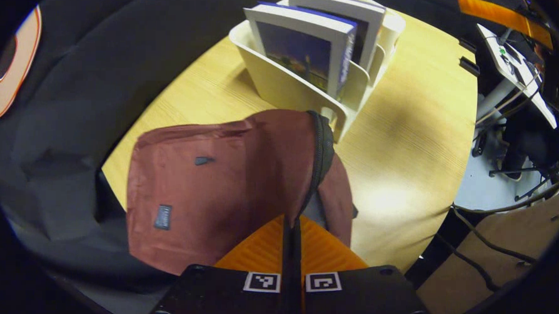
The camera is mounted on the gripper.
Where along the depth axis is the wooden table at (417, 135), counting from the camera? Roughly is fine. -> 359 mm
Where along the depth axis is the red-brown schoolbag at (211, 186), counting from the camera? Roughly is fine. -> 312 mm
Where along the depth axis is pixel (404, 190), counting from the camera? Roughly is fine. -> 332 mm
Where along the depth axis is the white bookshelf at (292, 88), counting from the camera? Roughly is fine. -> 301 mm
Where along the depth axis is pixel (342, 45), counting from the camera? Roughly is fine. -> 188 mm
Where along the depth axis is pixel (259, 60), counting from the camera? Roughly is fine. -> 273 mm
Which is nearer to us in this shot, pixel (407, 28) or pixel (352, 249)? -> Pixel (352, 249)
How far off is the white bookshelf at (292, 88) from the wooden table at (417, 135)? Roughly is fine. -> 295 mm
